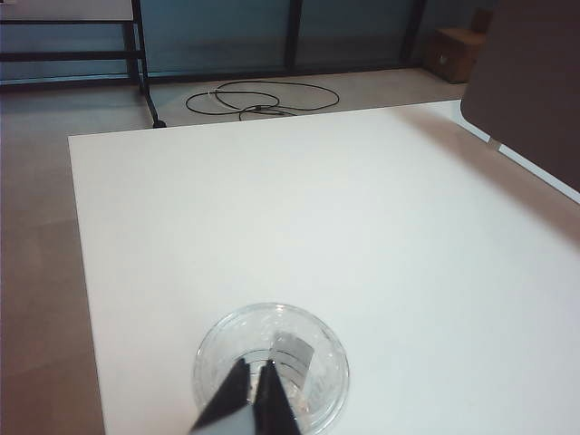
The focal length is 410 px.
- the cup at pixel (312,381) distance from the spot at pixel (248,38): 108 inches
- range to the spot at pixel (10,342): 44 inches
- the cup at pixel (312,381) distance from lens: 10 inches
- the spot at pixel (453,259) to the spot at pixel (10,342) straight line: 46 inches
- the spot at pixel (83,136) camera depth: 26 inches
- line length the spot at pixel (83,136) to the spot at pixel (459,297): 23 inches
